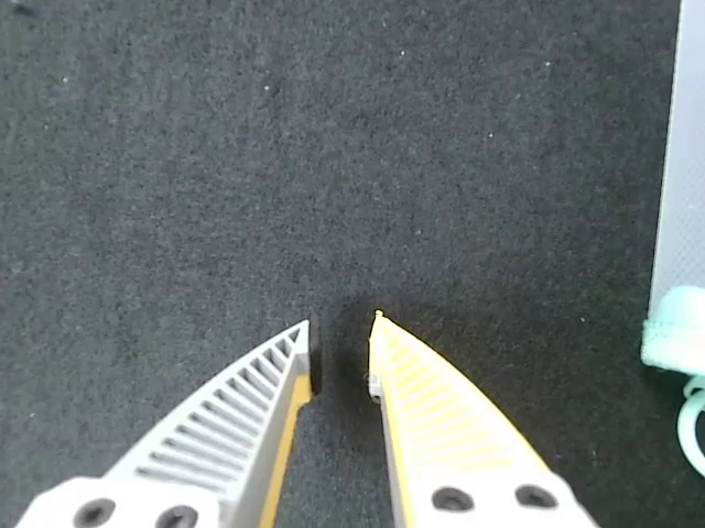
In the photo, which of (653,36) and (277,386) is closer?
(277,386)

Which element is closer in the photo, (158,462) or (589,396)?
(158,462)

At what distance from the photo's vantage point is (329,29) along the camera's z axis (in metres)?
0.159

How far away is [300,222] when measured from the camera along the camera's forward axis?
160 mm

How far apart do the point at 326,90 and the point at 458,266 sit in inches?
2.75

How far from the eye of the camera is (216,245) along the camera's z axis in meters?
0.161

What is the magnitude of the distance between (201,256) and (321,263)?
3.9 cm

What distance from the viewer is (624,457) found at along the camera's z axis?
0.150 metres

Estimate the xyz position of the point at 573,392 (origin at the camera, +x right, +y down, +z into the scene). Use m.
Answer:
(0.070, 0.040, 0.152)

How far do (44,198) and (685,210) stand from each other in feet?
0.655

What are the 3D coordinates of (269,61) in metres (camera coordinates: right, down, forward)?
(-0.023, -0.064, 0.162)

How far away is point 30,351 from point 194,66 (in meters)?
0.108

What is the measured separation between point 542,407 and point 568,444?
0.044 feet

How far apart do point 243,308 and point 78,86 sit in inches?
3.62

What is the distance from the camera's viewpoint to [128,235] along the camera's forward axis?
163 millimetres

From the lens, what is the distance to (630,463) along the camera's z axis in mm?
149

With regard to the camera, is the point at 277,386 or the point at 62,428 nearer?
the point at 277,386

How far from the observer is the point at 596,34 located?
0.155 m

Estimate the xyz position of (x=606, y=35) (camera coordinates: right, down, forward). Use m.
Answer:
(0.082, -0.069, 0.155)

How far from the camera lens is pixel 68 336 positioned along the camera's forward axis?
0.539ft

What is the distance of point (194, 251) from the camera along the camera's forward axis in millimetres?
162
